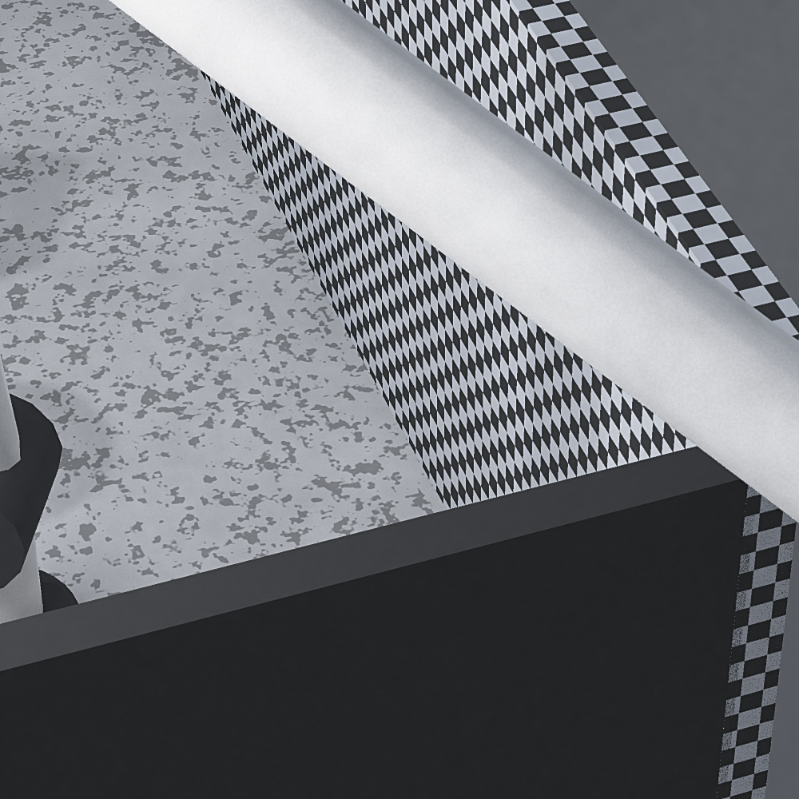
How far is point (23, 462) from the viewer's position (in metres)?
1.197

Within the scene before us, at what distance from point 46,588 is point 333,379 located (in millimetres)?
214

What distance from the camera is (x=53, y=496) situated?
1.365m

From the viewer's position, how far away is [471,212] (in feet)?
2.966

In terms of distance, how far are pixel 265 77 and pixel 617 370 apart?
14.0 centimetres

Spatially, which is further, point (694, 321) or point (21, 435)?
point (21, 435)

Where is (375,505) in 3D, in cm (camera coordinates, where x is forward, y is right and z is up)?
(136.0, -1.1, -4.8)

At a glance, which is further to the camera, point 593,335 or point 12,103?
point 12,103

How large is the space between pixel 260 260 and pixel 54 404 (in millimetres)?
142

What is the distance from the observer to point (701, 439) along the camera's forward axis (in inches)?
35.36

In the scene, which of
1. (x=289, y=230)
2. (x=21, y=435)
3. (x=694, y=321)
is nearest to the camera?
(x=694, y=321)

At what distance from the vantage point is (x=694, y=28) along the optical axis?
286.1cm

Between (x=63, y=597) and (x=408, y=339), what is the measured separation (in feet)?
0.659

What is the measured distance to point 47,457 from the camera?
121.3cm

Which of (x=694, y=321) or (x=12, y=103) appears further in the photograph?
(x=12, y=103)

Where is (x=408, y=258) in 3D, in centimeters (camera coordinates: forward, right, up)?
(132.2, 0.4, 6.2)

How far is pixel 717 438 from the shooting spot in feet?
2.926

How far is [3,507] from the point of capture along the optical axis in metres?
1.175

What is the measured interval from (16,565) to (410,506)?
0.231m

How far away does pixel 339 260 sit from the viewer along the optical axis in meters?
1.434

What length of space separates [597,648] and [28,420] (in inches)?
11.54

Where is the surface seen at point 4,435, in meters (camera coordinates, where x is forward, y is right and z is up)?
(1.179, -0.154, -0.014)

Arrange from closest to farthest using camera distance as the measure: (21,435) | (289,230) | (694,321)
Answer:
(694,321)
(21,435)
(289,230)
